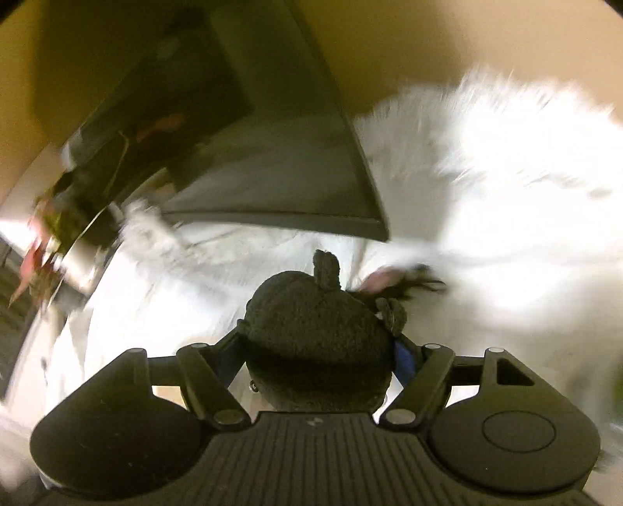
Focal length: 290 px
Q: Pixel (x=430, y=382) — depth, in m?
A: Approximately 0.070 meters.
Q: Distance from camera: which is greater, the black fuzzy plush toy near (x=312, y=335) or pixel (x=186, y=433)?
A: That would be the black fuzzy plush toy near (x=312, y=335).
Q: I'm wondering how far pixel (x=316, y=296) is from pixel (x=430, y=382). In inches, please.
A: Straight line: 2.2 inches.
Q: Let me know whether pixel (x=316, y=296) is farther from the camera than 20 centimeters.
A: nope
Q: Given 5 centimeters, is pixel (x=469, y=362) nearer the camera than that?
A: nope
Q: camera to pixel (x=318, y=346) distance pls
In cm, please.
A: Approximately 10.3 centimeters.
